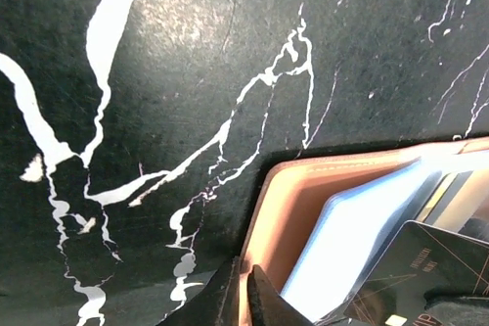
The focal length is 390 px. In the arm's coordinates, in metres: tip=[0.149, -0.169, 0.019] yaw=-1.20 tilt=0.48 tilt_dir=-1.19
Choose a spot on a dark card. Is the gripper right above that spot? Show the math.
Dark card: pixel (426, 262)
Going straight down, the gripper lands at: (236, 256)
Gap right in the picture ≈ 0.086 m
Gap up in the picture ≈ -0.027 m
Picture right, in the arm's axes = (cos(yaw), sin(yaw)) = (cos(-1.20), sin(-1.20)) = (0.362, -0.932)
Picture up, in the arm's axes = (-sin(yaw), cos(yaw)) = (0.932, 0.362)
Move = gap right × picture right + gap up × picture up = 0.086 × (0.362, -0.932) + (-0.027) × (0.932, 0.362) = (0.006, -0.090) m
Target = tip + move = (0.149, -0.169) + (0.006, -0.090) = (0.155, -0.259) m
Length of the move = √(0.006² + (-0.090)²) = 0.090 m
Lined up (within 0.02 m)? 0.090 ≥ 0.02, so no
